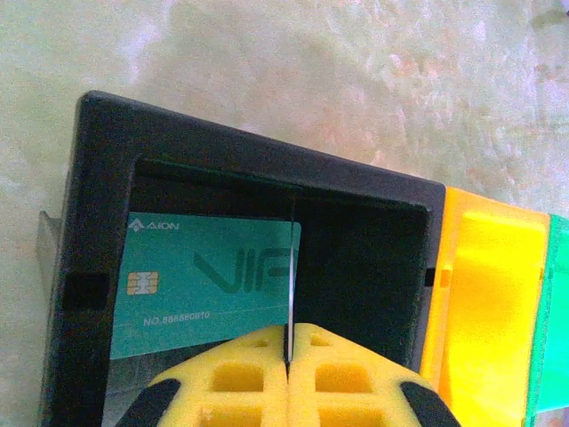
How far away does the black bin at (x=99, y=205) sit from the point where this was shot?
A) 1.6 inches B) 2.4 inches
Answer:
B
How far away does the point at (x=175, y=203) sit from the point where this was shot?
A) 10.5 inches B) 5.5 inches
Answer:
B
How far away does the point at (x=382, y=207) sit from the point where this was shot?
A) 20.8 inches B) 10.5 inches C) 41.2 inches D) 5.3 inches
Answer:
D
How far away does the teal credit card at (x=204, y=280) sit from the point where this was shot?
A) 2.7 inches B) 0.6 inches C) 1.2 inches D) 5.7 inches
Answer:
D
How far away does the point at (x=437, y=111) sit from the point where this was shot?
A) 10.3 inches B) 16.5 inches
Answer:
A
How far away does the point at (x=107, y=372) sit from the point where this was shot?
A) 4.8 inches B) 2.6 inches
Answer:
B
